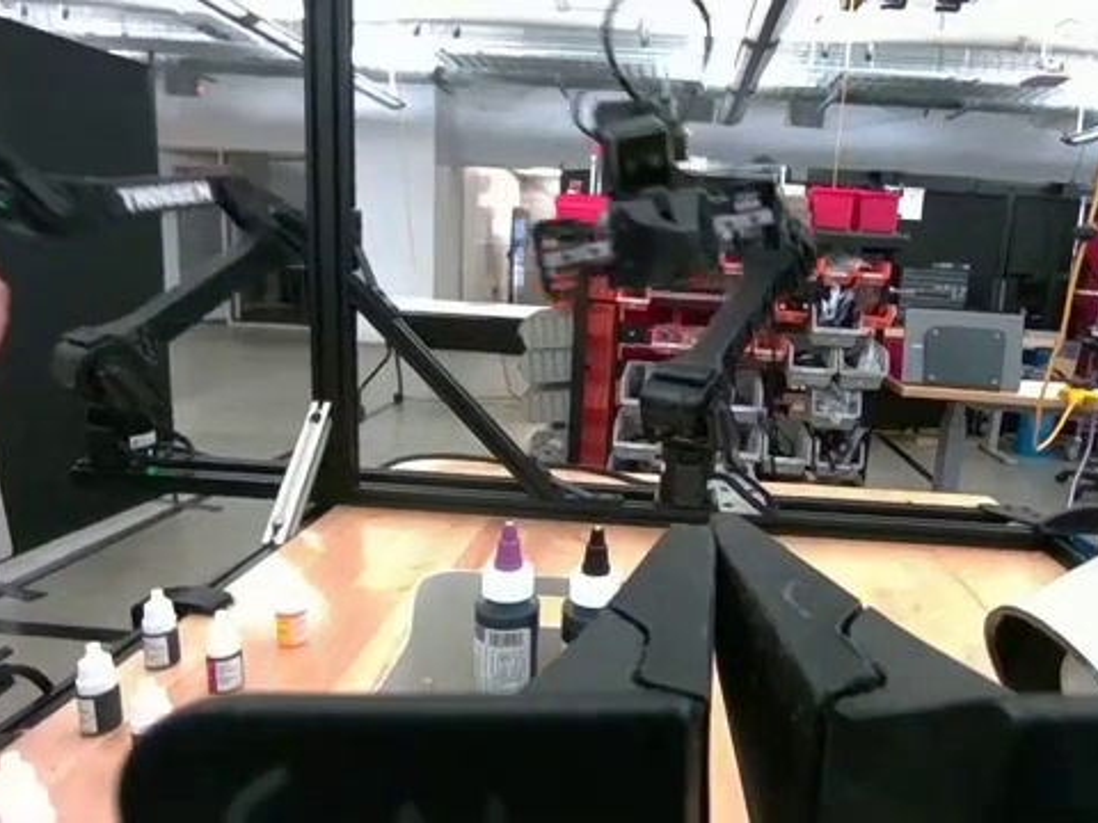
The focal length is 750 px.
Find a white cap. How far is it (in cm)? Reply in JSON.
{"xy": [158, 616], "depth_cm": 44.9}
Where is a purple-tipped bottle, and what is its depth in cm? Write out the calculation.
Location: (508, 609)
Edges: (476, 605), (538, 610)
Span in the image = √((538 - 476)² + (610 - 605)²) = 62 px
Actual span ≈ 3.2 cm
Depth = focal length · actual span / span in the image = 750 · 3.2 / 62 = 38.7 cm
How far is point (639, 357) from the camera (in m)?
2.423
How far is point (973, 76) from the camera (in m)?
4.419
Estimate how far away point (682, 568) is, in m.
0.085
